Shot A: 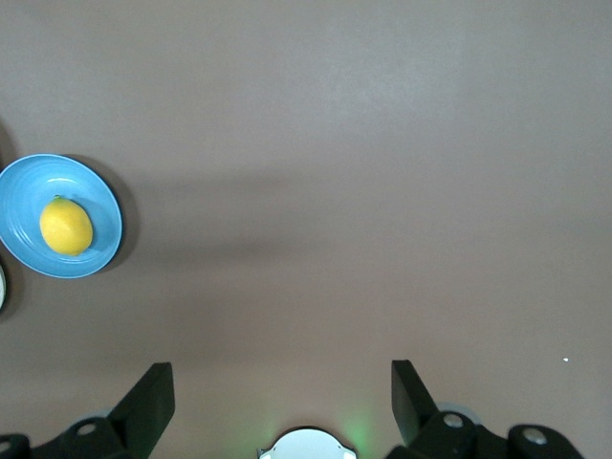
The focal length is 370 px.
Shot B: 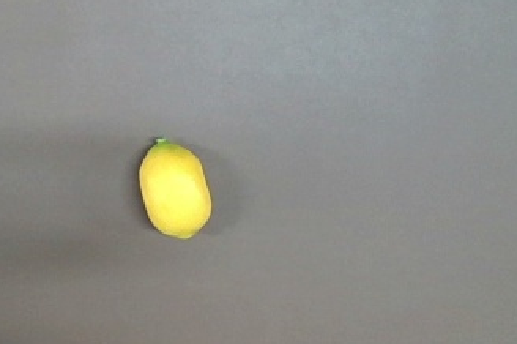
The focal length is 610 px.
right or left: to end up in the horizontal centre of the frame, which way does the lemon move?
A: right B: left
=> A
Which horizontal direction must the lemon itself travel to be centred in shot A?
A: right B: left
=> A
